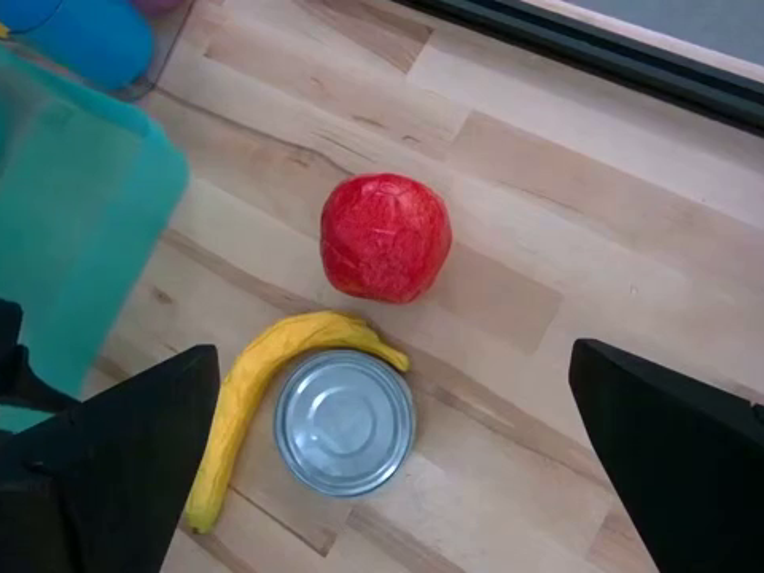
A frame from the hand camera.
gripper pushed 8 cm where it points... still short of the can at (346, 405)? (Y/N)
Y
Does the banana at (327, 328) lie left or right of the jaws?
left
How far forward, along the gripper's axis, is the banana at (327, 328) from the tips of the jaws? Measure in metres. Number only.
0.197
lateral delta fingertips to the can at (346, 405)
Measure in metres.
left 0.017
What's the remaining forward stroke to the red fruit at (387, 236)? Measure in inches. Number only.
6.8
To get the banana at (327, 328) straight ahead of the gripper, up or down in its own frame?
down
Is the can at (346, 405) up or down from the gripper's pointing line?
down
